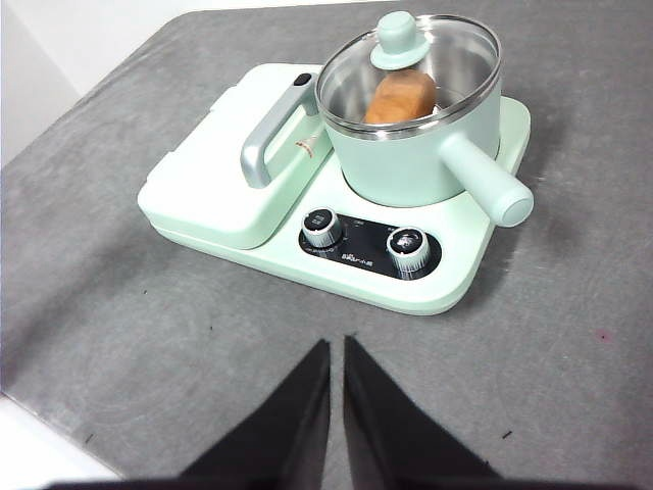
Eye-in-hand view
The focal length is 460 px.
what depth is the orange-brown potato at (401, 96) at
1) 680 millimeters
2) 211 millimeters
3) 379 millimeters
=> 3)
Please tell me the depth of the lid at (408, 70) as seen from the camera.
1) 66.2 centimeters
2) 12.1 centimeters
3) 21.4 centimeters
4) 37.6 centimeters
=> 4)
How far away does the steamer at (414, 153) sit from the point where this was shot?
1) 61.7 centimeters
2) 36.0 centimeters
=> 2)
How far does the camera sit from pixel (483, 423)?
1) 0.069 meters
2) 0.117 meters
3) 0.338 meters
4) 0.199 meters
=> 3)
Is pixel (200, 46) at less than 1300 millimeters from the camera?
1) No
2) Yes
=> 2)
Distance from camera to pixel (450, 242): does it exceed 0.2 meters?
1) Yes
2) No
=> 1)
